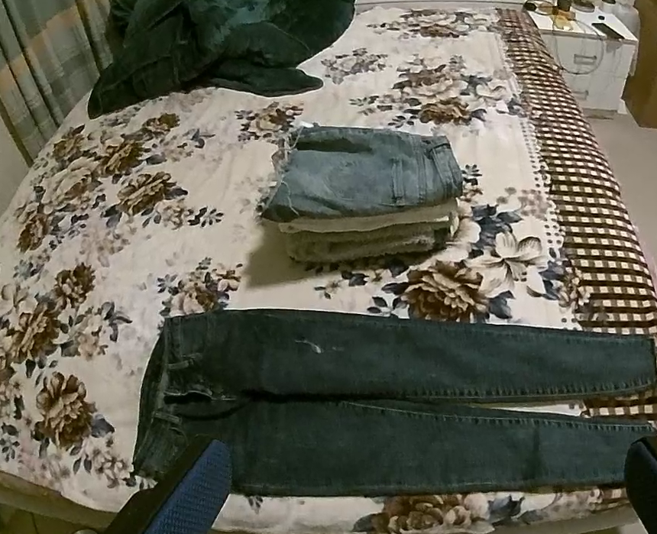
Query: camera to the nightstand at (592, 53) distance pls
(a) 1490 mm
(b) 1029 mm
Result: a
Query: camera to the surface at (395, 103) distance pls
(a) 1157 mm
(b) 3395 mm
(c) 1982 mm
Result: a
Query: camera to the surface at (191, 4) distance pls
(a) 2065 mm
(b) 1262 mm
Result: b
